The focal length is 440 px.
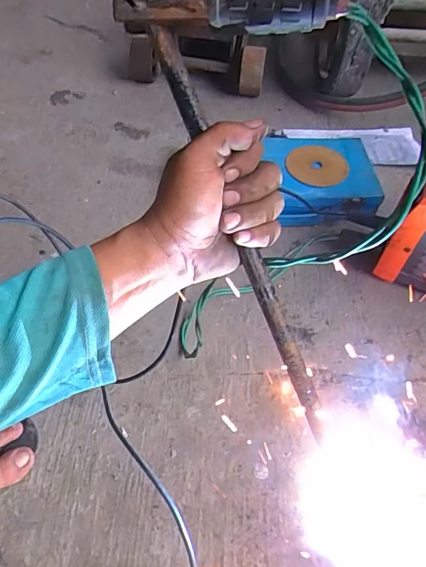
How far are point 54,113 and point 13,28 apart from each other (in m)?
0.322

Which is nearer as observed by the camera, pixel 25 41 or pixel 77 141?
pixel 77 141

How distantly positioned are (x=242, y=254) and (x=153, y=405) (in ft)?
0.889

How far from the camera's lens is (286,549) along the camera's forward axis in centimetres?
44.5

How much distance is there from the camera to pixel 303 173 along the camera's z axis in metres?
0.712

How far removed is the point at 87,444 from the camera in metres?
0.494

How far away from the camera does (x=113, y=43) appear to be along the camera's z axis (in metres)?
0.996

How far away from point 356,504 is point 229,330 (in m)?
0.250

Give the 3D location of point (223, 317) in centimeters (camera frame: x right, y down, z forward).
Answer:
(1.4, 4.7, 60.1)

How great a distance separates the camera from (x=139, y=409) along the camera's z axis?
52.1cm

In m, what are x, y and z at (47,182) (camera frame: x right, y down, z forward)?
(-0.275, -0.167, 0.724)

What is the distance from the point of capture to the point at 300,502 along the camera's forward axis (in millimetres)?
474

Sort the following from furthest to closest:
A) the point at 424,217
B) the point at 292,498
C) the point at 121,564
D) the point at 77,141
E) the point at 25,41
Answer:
the point at 25,41
the point at 77,141
the point at 424,217
the point at 292,498
the point at 121,564

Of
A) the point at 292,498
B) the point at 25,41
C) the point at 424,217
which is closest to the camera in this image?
the point at 292,498

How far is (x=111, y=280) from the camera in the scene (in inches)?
11.59

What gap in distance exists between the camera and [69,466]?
0.480 metres

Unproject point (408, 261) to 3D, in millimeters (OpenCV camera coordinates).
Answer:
(265, -30, 598)

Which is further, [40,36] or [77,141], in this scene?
[40,36]

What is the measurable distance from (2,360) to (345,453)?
0.404 metres

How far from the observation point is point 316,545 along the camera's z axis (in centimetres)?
45.0

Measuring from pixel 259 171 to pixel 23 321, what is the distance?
0.623 ft

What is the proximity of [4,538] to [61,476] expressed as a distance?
74mm

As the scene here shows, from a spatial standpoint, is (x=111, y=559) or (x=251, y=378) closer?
(x=111, y=559)
